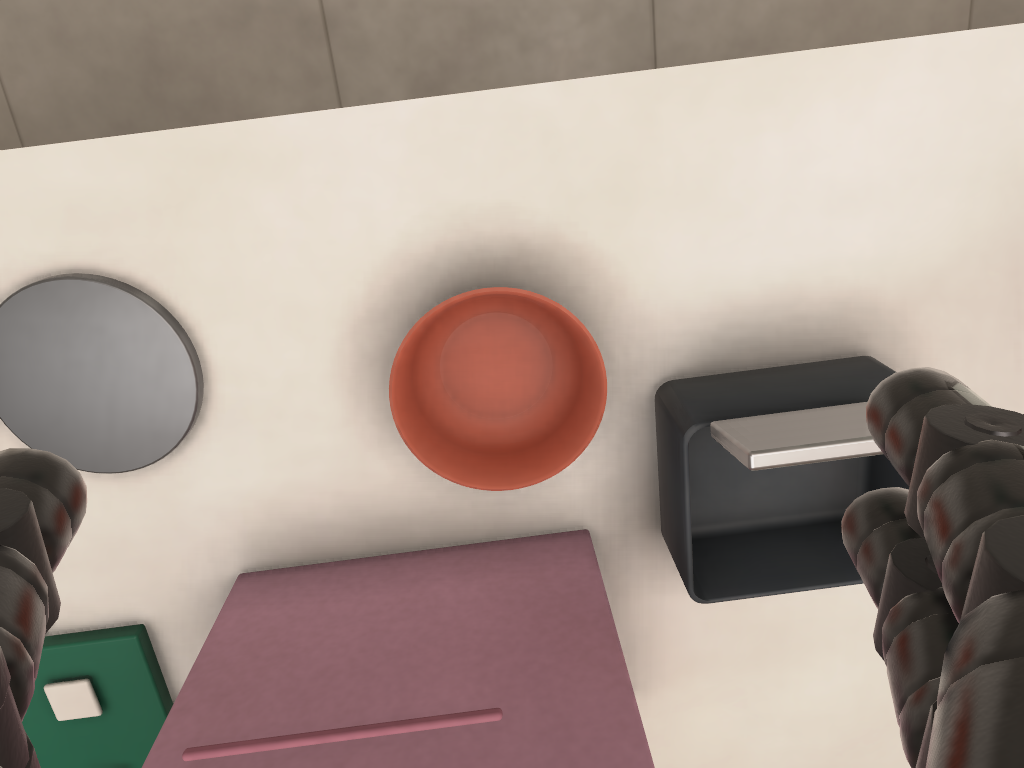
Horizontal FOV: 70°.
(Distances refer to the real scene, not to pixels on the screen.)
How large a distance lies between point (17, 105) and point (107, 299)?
0.897 m

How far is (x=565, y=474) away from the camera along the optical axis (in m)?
0.402

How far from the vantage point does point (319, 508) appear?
1.319 feet

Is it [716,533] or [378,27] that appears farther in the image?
[378,27]

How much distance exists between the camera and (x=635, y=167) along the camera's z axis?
0.347 m

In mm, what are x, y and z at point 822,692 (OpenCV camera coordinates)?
(198, 197, 467)

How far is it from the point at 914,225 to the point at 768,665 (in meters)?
0.274

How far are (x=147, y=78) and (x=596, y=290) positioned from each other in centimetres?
92.2

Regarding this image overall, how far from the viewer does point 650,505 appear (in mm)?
412

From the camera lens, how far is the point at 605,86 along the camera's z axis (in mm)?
333

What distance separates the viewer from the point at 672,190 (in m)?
0.351

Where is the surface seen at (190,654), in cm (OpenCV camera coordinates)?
(-19.0, 16.0, 43.2)

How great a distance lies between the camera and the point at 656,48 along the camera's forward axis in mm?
1029

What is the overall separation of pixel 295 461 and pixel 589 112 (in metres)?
0.232

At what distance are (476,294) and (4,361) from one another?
0.236 m

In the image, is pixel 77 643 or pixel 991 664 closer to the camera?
pixel 991 664

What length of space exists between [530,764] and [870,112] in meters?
0.321

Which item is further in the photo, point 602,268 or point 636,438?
point 636,438

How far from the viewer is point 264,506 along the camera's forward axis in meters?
0.400

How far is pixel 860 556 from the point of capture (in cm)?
12.3

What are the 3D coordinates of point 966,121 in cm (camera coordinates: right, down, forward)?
(21.5, -12.4, 34.7)

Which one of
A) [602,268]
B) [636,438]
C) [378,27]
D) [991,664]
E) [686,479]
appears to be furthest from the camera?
[378,27]

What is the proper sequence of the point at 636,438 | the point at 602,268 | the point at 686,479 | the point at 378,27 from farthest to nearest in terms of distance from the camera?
the point at 378,27 > the point at 636,438 > the point at 602,268 > the point at 686,479
